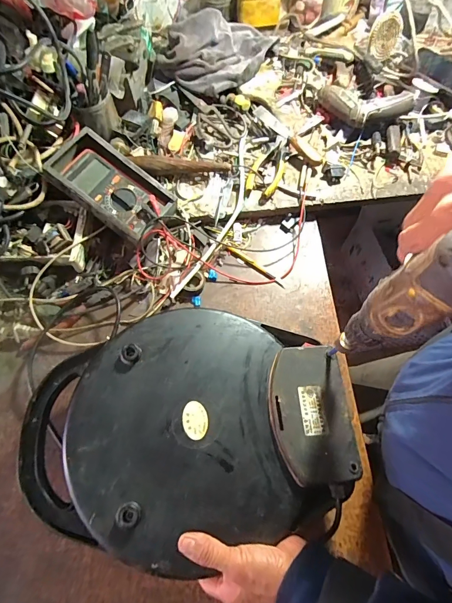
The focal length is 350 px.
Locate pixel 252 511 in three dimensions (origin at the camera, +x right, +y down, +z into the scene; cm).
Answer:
(3.0, 23.9, 40.0)

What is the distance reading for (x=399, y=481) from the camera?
15.06 inches

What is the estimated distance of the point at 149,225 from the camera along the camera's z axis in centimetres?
58.9

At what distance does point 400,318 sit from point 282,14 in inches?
36.34

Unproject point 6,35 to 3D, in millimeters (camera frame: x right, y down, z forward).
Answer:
(-441, -534, 705)

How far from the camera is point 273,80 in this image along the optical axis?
744 mm

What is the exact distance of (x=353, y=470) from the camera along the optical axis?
0.41 metres

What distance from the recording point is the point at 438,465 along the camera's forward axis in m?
0.33

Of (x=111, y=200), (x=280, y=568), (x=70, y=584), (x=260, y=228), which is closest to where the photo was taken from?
(x=280, y=568)

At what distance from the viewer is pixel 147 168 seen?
65.4 centimetres

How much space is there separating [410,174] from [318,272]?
272 millimetres

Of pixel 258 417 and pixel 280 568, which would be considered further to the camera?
pixel 258 417

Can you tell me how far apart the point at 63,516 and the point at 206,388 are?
0.722 ft

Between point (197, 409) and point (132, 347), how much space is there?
0.376ft

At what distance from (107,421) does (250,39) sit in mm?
791

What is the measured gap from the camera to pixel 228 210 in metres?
0.65

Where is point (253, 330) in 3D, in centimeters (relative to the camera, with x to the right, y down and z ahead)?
(3.8, 4.0, 49.3)

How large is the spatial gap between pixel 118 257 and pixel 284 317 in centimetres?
32.0

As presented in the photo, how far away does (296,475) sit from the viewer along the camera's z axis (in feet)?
1.34

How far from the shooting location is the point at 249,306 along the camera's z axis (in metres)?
0.60

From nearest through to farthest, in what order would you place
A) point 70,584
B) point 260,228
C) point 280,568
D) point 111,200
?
point 280,568 → point 70,584 → point 111,200 → point 260,228

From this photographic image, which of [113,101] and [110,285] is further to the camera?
[113,101]

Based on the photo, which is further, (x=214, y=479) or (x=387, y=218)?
(x=387, y=218)
